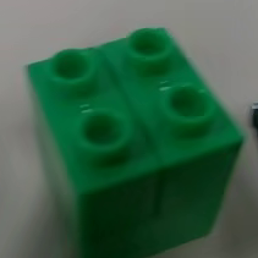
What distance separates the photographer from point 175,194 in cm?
9.4

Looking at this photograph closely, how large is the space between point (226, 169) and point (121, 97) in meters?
0.024

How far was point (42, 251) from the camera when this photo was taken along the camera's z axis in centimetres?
10.7

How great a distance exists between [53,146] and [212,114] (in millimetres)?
30

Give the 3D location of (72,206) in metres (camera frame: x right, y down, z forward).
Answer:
(-0.010, 0.014, 0.088)

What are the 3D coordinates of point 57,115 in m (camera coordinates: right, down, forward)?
(-0.014, -0.003, 0.091)

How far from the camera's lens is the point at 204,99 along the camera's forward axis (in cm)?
9.2

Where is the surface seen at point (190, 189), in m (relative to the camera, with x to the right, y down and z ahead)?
(0.011, 0.011, 0.094)

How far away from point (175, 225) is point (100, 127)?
2.9cm

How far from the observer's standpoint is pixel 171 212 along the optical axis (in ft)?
0.323

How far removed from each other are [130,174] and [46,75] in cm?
2.6

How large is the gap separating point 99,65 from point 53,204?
1.43 inches

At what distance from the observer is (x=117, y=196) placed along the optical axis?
0.086 metres

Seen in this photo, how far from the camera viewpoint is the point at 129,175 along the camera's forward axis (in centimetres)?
8.3

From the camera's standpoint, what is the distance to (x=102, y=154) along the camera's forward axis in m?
0.082

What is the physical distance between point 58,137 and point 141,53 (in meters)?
0.028

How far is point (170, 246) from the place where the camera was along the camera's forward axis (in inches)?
4.31

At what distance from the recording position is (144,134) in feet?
0.292
